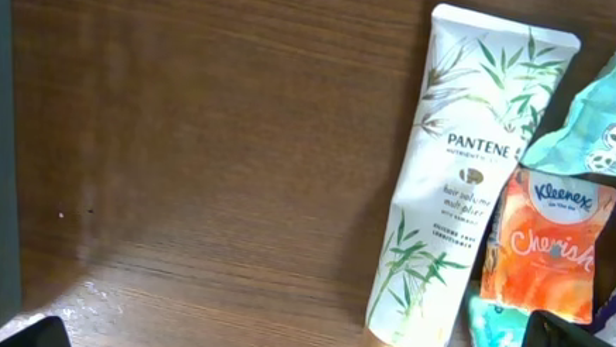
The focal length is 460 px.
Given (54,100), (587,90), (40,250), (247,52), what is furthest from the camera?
(40,250)

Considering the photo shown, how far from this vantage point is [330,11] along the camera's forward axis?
260 millimetres

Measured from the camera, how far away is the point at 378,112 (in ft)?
0.887

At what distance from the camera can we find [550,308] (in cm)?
23.5

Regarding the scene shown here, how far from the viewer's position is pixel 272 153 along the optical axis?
283 millimetres

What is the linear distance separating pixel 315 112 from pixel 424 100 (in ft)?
0.210

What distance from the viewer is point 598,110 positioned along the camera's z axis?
0.722ft

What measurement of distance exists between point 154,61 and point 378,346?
0.707ft

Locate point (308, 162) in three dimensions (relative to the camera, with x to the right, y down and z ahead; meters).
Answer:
(0.000, -0.007, 0.283)

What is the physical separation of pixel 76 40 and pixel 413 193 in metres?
0.224

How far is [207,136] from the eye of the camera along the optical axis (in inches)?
11.24

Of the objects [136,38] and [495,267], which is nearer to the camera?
[495,267]

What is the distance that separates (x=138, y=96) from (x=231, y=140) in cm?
6.5

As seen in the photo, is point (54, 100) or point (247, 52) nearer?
point (247, 52)

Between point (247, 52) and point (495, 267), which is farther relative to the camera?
point (247, 52)

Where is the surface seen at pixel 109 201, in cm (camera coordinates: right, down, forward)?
(-13.3, 1.8, 30.4)

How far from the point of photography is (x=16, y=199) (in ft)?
1.014

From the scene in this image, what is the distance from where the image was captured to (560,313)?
0.768 ft

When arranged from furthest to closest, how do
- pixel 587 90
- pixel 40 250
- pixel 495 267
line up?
pixel 40 250, pixel 495 267, pixel 587 90

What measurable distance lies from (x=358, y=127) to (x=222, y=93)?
8.5cm

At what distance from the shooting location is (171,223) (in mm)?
303

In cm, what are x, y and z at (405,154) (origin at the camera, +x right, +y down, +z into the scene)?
(5.6, -1.1, 26.5)

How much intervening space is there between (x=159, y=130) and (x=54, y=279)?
0.464 ft
